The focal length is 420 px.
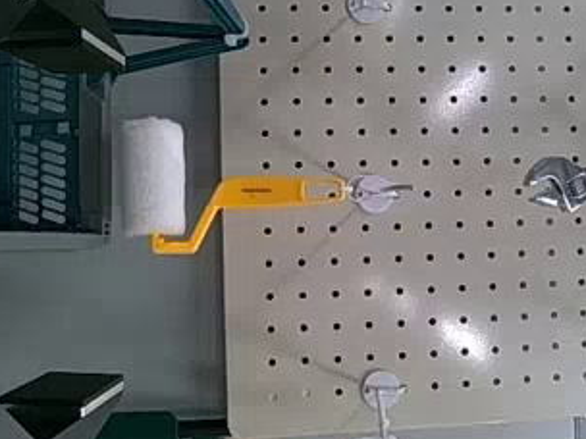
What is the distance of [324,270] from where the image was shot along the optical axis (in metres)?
0.371

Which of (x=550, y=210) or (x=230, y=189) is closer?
(x=230, y=189)

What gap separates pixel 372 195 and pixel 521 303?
171 millimetres

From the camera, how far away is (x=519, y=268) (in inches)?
14.47

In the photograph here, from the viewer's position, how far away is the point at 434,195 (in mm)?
372

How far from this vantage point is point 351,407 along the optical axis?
1.200ft

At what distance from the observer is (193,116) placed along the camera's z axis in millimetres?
409

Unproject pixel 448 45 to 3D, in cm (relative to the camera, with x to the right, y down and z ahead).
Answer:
(14.4, -16.3, 37.7)

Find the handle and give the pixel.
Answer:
[178, 49]

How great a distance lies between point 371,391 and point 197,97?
0.318m

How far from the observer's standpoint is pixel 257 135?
378mm

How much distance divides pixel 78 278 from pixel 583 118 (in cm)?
50.0

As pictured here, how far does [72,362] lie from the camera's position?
1.330ft

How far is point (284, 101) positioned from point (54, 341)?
310 mm

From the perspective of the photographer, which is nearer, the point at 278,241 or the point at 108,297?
the point at 278,241

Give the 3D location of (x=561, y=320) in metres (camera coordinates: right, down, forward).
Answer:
(0.250, 0.095, 0.365)

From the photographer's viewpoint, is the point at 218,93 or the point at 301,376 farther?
the point at 218,93

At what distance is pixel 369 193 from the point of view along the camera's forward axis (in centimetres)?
37.0
